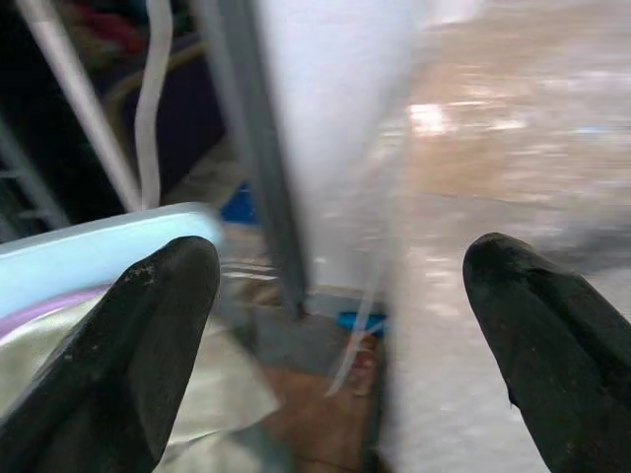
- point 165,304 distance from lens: 7 cm
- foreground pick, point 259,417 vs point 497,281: Point 497,281
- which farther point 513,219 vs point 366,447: Point 366,447
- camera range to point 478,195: 17 cm
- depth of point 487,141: 16 cm
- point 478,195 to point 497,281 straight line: 10 cm
